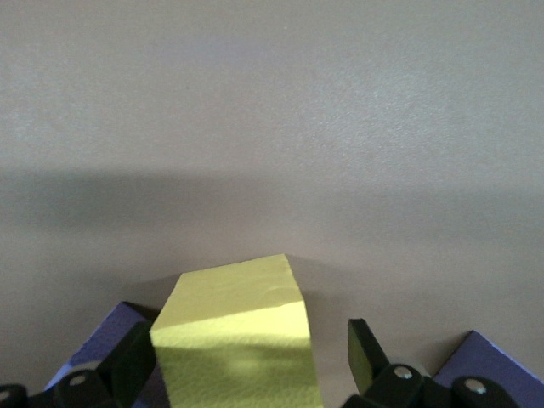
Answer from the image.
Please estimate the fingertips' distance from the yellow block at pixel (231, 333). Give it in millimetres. approximately 39 mm
